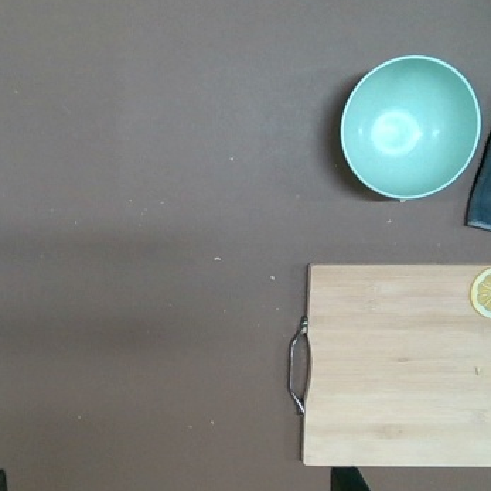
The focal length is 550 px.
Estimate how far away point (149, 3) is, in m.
0.553
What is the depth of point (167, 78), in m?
0.567
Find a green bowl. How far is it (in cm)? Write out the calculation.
Location: (412, 112)
Edge pixels: (359, 178), (462, 75)
Size in the image = √((462 - 359)² + (178 - 75)²) = 146 px
Actual size ≈ 13.3 cm
Distance = focal length · actual size / size in the image = 550 · 13.3 / 146 = 50.1 cm
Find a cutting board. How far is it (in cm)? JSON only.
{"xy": [416, 375], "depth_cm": 61.0}
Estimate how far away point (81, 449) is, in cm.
65.0
